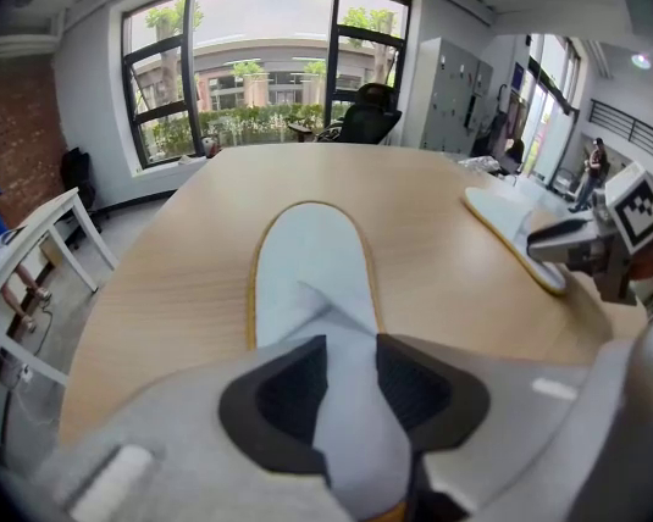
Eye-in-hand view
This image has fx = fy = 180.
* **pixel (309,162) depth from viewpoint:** 404 mm
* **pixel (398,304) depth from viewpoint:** 141 mm
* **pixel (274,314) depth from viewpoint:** 129 mm
